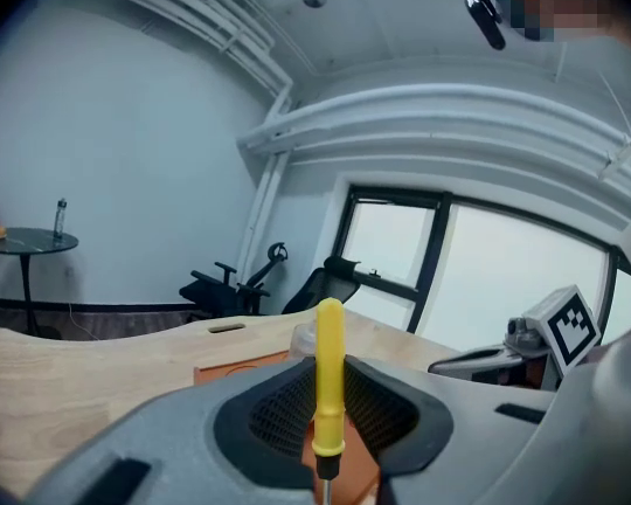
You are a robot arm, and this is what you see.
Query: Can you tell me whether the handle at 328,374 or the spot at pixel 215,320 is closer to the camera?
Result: The handle at 328,374.
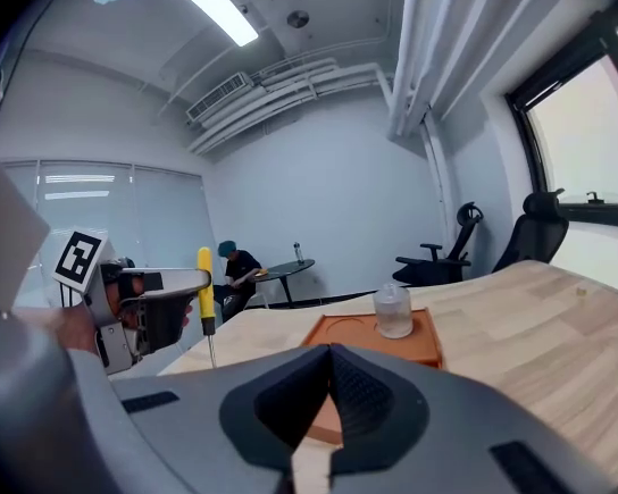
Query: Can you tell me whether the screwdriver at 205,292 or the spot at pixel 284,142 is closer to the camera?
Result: The screwdriver at 205,292.
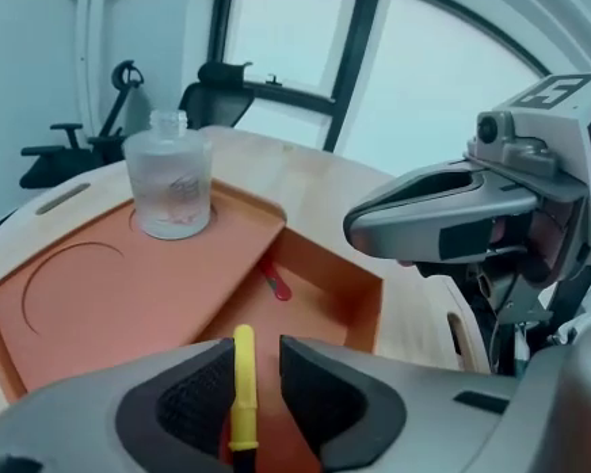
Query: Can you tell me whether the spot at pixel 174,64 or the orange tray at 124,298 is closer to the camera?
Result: The orange tray at 124,298.
